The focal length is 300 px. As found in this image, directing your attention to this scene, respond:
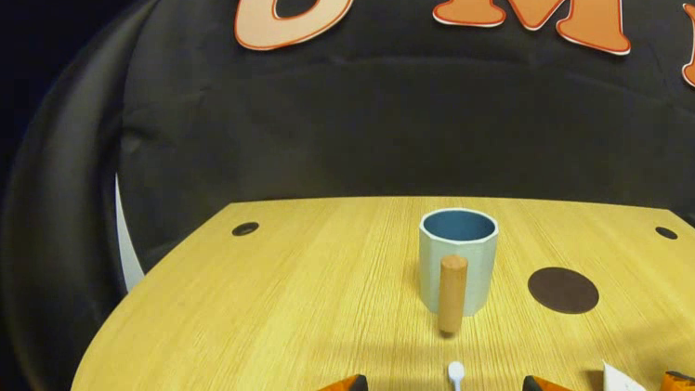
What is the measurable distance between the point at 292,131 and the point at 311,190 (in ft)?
0.480

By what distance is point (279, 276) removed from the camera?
0.381 metres

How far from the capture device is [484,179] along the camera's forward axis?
1.664ft

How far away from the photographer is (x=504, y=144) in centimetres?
46.3

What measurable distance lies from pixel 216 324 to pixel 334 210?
32.0 centimetres

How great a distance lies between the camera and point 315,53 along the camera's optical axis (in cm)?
47.3

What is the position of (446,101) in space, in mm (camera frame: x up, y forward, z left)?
(183, 457, -150)

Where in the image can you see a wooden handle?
(452,293)

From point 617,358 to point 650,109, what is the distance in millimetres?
554

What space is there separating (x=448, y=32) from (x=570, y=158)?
0.341 meters

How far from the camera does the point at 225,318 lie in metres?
0.317

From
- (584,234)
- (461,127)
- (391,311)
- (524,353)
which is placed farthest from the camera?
(461,127)

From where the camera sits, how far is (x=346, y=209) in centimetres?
55.5

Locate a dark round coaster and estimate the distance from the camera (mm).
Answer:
(563, 290), 252 mm

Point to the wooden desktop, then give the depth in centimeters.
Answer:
(296, 315), 30.1 centimeters

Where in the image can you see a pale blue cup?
(459, 257)

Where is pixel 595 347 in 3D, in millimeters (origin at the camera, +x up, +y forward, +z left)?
(-154, 166, -221)

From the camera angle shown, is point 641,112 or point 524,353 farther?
point 641,112

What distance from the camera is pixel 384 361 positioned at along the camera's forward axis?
8.67 inches

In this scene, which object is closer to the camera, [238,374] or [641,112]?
[238,374]

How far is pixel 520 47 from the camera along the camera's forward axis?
374mm
